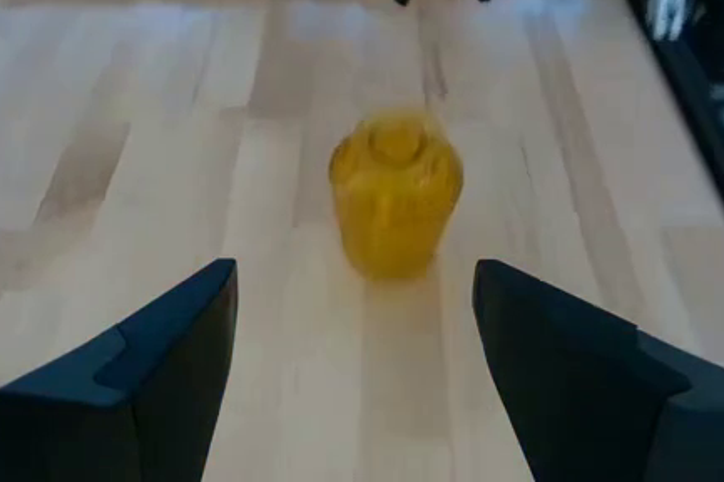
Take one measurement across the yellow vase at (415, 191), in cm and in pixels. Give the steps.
Actual size ~ 6.7 cm
Edges: (334, 206), (461, 183)
Size in pixels = sqrt((461 - 334)**2 + (206 - 183)**2) = 129 px
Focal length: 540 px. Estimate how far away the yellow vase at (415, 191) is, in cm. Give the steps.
Depth = focal length * actual size / size in pixels = 540 * 6.7 / 129 = 28.0 cm
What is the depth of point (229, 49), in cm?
48.6
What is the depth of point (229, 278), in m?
0.096
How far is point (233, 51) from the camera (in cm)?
48.3
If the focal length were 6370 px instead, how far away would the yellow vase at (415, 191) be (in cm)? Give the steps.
Depth = focal length * actual size / size in pixels = 6370 * 6.7 / 129 = 330.8 cm
